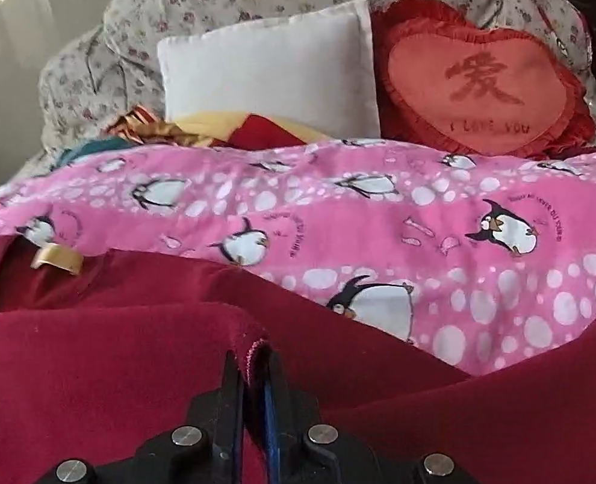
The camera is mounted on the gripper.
Along the viewing direction, how far away is the surface at column 150, row 357?
(a) 154 millimeters
(b) 647 millimeters
(c) 315 millimeters
(d) 1328 millimeters

(a) 154 millimeters

Figure out whether the surface at column 350, row 352 or the surface at column 48, row 152 is nearer the camera.
(a) the surface at column 48, row 152
(b) the surface at column 350, row 352

(b) the surface at column 350, row 352

Depth check: is the surface at column 421, row 24 in front of the surface at column 111, row 324 from the camera's point of view?
(a) No
(b) Yes

(a) No

How far away from the viewer does the surface at column 390, row 35 sit?
(a) 609 millimeters
(b) 898 millimeters

(a) 609 millimeters

